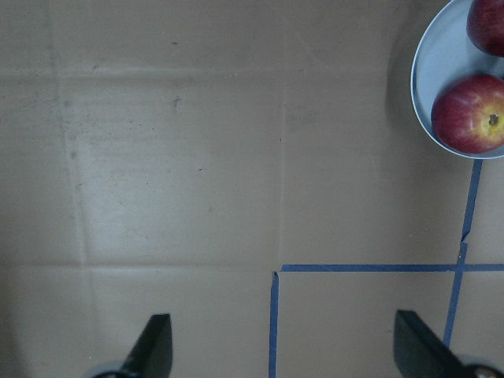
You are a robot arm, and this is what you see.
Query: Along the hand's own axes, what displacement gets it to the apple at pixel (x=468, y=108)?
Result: 0.192 m right, then 0.118 m up, then 0.197 m forward.
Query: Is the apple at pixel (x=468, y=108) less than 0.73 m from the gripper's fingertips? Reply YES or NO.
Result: YES.
